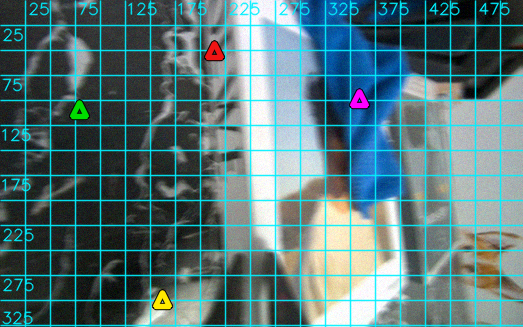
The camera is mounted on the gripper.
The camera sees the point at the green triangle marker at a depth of 8.7 centimeters.
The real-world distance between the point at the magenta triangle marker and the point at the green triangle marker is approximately 16.4 centimeters.
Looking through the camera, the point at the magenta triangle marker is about 12.9 centimeters away.
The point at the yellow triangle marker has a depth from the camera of 9.7 centimeters.
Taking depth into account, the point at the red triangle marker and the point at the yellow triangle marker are 14.0 centimeters apart.
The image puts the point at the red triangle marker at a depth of 11.8 centimeters.
